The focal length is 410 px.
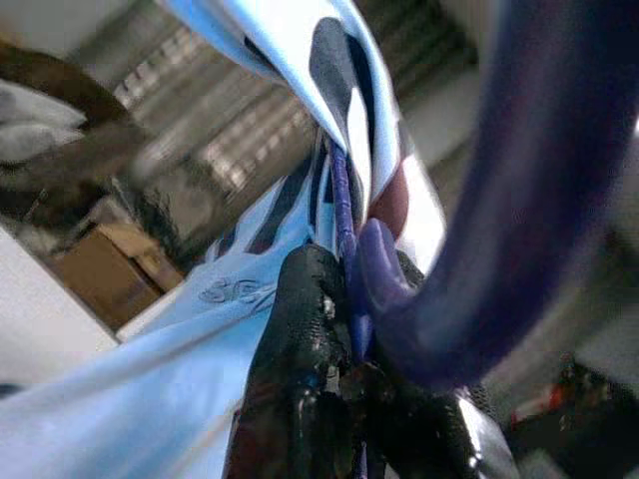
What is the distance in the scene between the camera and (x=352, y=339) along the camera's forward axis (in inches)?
2.69

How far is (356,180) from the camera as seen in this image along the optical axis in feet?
0.327

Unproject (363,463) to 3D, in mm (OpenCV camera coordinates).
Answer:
(7, 38, 67)

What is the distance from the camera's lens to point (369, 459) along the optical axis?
6.7 centimetres

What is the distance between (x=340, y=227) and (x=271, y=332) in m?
0.033

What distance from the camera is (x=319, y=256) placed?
0.079 metres

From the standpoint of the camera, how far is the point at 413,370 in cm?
6.5

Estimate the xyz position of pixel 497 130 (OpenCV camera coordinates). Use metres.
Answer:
(0.023, -0.013, 0.051)

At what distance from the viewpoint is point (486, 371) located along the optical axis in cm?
6.2

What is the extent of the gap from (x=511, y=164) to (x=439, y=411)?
39mm

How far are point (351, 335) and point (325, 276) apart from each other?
0.45 inches

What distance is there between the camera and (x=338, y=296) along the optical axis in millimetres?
71

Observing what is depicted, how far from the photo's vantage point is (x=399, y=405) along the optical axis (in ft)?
0.214

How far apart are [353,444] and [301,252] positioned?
0.116ft

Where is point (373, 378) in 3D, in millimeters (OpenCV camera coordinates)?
(9, 23, 65)

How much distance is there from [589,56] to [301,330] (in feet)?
0.167

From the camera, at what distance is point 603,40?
0.040 meters
